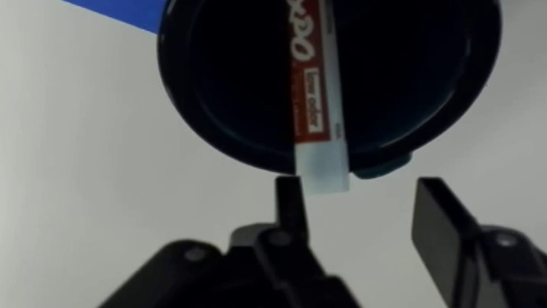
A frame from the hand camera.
the point at (145, 121) depth (from camera): 32 centimetres
the point at (491, 164) depth (from camera): 35 centimetres
the point at (102, 241) depth (from camera): 40 centimetres
the point at (520, 282) depth (from camera): 10 centimetres
the point at (318, 57) depth (from camera): 19 centimetres
